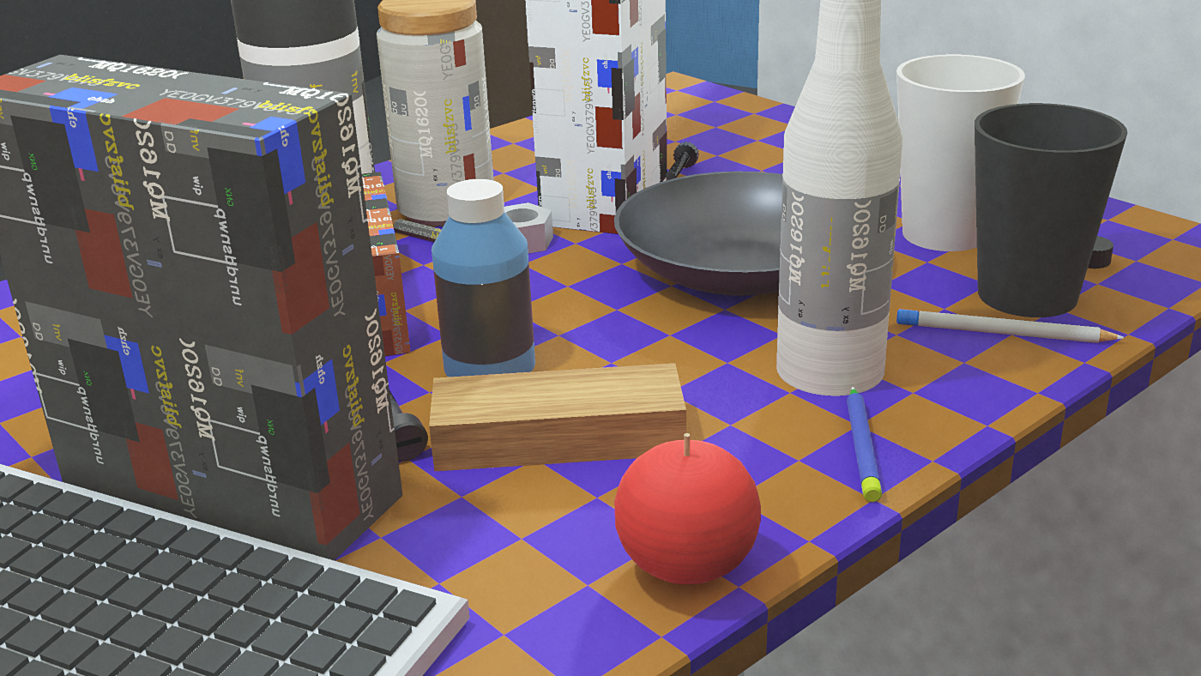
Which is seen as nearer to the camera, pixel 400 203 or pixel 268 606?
pixel 268 606

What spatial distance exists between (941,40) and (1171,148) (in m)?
0.225

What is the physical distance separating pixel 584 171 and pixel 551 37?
93 millimetres

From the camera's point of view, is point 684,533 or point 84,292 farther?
point 84,292

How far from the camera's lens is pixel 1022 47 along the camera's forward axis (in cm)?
110.7

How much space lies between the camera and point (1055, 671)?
131.6cm

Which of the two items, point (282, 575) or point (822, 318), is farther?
point (822, 318)

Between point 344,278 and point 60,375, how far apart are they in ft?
0.537

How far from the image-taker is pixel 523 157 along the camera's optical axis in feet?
3.471

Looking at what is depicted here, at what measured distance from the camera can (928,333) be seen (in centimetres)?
77.8

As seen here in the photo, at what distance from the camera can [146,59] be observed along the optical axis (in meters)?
3.541

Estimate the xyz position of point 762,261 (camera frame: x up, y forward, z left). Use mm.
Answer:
(50, 863, -105)

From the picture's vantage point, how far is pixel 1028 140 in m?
0.807

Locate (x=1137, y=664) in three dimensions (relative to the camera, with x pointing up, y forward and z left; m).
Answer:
(-0.304, 1.236, -0.501)

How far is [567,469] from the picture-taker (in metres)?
0.666

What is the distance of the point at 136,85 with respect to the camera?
57.2 cm

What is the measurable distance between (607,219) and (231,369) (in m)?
0.392

